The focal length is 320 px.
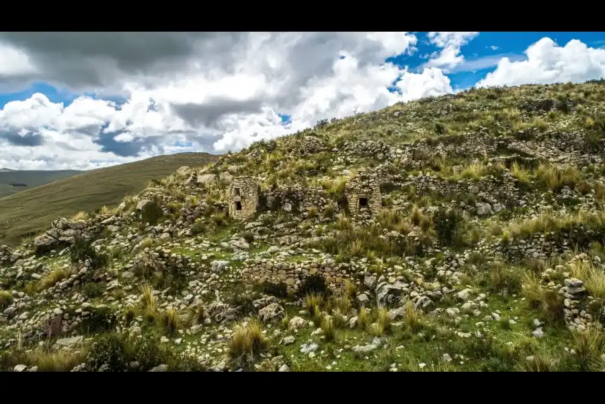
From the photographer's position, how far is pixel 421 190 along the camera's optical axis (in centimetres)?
1220

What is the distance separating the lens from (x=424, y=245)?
9.12 m

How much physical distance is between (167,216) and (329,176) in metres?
6.61

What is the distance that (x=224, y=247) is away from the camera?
9477 millimetres

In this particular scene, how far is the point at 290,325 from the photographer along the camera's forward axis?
647cm

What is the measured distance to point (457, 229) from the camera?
9656 millimetres

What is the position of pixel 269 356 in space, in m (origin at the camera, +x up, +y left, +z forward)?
(-2.68, 0.58, 5.53)

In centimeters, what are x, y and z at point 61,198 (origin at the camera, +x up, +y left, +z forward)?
(46, 2988, 3944)

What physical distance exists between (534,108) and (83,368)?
23.4 meters

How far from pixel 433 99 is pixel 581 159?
13.7 meters

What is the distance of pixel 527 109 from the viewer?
61.7 ft

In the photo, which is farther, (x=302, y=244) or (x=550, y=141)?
(x=550, y=141)

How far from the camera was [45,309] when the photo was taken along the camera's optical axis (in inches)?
298

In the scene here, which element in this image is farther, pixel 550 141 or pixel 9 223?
pixel 9 223

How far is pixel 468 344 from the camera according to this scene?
502cm

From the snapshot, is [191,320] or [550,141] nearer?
[191,320]

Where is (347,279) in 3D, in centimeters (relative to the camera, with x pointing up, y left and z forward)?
(-193, -113, 789)

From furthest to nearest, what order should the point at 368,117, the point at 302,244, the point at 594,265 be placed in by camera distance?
the point at 368,117, the point at 302,244, the point at 594,265

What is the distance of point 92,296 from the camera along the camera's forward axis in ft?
26.2

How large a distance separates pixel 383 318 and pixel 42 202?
156 ft

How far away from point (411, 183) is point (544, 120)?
947cm

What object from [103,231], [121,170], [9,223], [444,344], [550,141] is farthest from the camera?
[121,170]

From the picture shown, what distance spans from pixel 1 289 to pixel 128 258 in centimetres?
310
